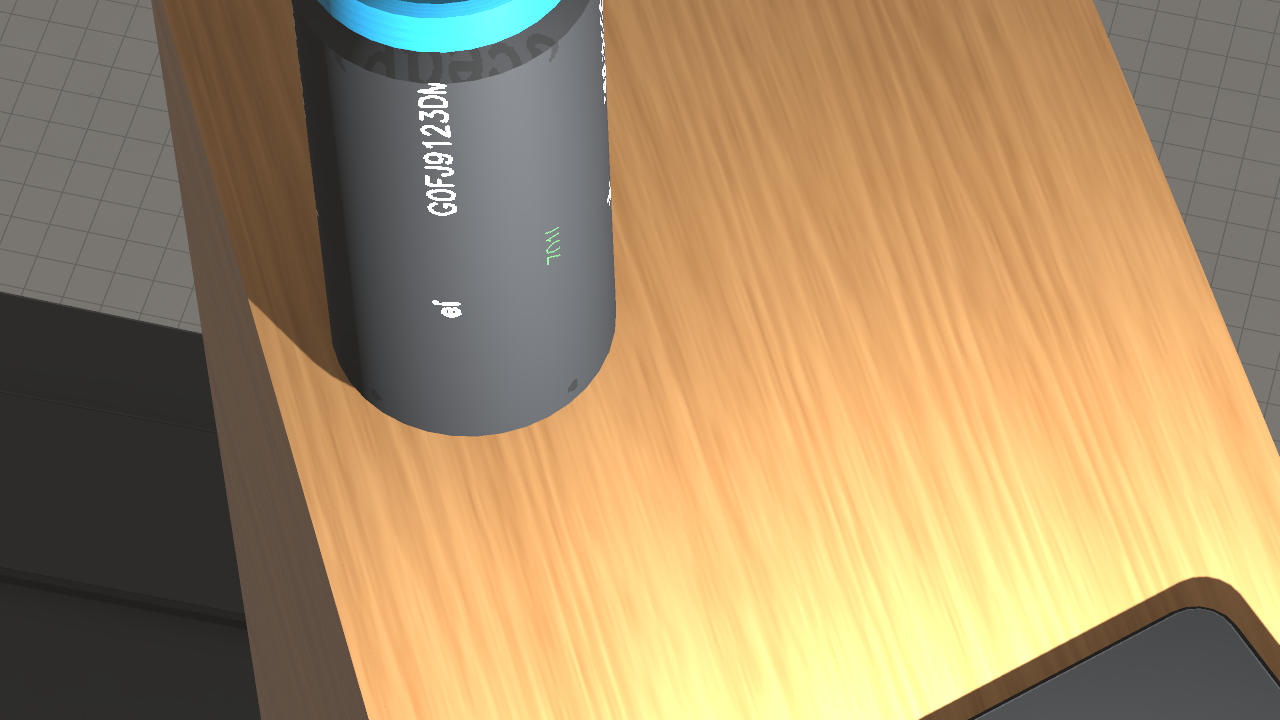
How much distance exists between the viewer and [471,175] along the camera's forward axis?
1.131m

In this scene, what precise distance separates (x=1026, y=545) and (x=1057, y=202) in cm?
9.2

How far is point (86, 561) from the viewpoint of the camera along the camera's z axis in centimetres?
183.4

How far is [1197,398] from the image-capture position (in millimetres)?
1219

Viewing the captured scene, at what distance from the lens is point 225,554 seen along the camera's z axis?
1.834 m

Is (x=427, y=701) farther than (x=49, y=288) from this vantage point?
No

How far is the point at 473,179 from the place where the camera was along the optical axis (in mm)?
1132

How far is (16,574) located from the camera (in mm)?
1832

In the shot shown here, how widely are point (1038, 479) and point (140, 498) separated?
27.09 inches

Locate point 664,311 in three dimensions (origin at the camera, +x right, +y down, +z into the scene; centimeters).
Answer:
(0.5, -1.1, 123.5)

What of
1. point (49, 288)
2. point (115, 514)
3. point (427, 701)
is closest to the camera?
point (427, 701)

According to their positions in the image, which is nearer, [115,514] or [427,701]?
[427,701]

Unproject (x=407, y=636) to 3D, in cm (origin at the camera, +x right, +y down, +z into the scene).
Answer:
(-5.0, 5.9, 118.9)

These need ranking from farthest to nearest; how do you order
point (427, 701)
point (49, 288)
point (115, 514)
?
point (49, 288) → point (115, 514) → point (427, 701)

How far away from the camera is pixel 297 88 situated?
127.3 centimetres

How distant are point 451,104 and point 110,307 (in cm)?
156.6

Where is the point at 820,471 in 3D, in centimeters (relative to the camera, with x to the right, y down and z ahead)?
(3.9, 2.4, 121.0)

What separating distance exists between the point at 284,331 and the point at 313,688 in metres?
0.133

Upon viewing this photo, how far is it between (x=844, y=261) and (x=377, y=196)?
0.462 ft

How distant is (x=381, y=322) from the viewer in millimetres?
1183

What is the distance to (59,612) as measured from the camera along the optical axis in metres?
1.832

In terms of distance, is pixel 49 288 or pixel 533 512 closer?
pixel 533 512

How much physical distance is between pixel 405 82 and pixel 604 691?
0.151m
